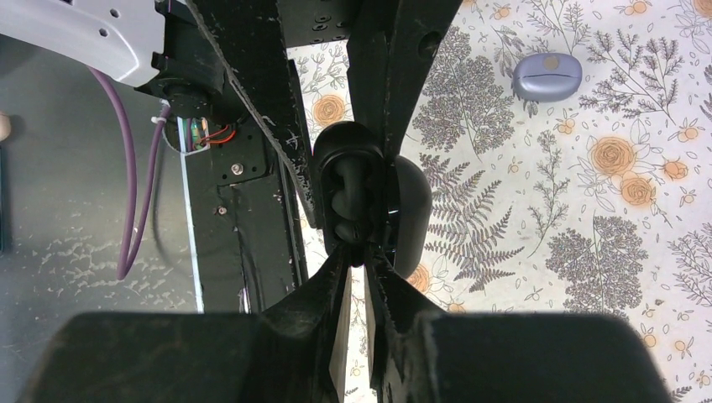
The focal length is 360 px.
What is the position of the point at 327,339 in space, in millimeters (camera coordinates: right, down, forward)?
(-6, 26, 70)

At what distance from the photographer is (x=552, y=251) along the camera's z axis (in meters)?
0.363

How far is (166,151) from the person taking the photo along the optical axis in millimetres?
471

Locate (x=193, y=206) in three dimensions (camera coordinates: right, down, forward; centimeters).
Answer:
(-20.7, 0.2, 45.1)

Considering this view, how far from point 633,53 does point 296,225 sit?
0.399 meters

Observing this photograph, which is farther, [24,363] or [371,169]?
[24,363]

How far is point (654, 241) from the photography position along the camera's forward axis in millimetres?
345

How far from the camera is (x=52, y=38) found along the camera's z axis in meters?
0.262

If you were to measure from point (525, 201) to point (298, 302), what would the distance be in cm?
34.4

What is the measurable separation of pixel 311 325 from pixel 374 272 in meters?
0.045

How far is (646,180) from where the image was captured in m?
0.352

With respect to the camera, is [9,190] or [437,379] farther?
[9,190]

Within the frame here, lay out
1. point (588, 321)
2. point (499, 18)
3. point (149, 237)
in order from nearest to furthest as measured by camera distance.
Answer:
point (588, 321), point (499, 18), point (149, 237)

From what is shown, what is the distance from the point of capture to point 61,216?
0.498 meters

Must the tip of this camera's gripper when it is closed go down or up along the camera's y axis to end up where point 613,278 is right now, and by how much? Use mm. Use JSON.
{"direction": "down", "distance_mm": 52}

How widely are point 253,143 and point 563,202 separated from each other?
0.350m

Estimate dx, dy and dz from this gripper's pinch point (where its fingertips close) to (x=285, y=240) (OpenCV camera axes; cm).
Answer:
(-8.6, 2.2, 27.5)

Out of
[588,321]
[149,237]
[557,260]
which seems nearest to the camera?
[588,321]

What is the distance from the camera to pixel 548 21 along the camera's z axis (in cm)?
38.6

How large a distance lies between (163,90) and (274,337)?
361 millimetres

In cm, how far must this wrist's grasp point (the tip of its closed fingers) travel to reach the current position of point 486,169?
27.8

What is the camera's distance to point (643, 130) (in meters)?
0.356

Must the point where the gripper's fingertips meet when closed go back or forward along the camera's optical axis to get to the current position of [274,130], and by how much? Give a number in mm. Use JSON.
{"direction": "back", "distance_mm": 33}

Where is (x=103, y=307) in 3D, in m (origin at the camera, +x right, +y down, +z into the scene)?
(-0.333, 0.133, 0.467)

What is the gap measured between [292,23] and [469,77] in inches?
12.22

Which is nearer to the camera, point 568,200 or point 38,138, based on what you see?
point 568,200

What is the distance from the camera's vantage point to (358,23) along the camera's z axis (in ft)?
0.448
